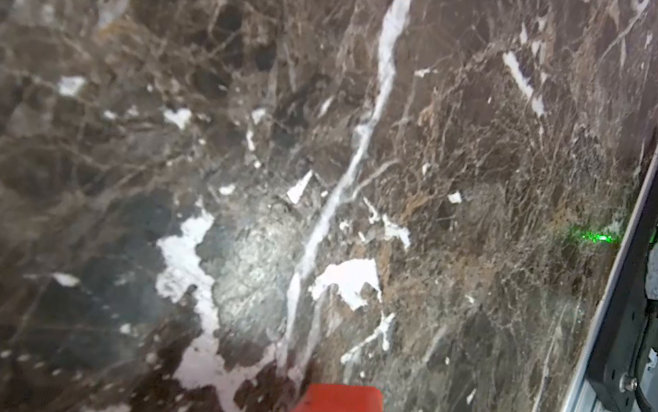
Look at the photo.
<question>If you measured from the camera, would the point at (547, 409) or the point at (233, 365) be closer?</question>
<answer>point at (233, 365)</answer>
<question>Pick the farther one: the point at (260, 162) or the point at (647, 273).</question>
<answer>point at (647, 273)</answer>
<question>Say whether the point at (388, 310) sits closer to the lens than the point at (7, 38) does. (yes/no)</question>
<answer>No</answer>
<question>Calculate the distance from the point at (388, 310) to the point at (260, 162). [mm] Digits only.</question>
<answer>65</answer>
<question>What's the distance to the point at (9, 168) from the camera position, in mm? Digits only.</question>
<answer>80</answer>
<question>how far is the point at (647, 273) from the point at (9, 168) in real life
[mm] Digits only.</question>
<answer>331</answer>
